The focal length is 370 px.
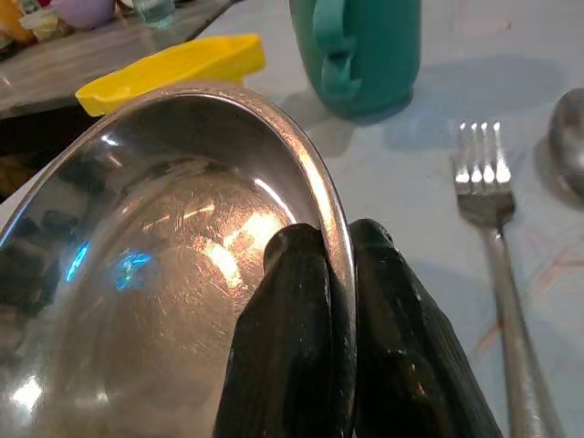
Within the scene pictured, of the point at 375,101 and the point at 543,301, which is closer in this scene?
the point at 543,301

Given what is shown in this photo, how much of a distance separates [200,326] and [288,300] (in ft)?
0.251

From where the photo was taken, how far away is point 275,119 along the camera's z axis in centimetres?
9.7

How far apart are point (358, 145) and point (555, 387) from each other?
15.2 centimetres

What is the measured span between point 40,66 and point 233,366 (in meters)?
0.803

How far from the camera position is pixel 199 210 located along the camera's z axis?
148 mm

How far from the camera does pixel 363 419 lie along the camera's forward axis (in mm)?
61

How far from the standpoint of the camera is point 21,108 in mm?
533

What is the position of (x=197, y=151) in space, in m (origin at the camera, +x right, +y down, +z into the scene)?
(-0.037, -0.025, 0.145)

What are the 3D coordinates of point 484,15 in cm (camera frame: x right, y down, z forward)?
(16.9, -17.6, 32.6)

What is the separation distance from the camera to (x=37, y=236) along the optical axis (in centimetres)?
15.6

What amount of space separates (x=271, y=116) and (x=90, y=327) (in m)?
0.124

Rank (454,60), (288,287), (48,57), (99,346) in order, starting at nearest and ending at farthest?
(288,287) < (99,346) < (454,60) < (48,57)

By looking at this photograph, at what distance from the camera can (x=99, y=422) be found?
0.135 meters

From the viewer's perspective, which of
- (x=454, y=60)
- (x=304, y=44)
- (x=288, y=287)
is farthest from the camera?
(x=454, y=60)

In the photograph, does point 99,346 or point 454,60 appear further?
point 454,60

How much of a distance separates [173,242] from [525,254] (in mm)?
138

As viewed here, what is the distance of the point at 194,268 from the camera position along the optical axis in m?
0.139

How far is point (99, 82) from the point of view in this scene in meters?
0.273

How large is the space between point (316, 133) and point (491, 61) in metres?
0.136

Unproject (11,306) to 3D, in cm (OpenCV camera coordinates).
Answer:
(-11.6, 3.8, 15.2)

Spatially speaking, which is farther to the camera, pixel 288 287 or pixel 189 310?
pixel 189 310

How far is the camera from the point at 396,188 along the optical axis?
0.608 feet
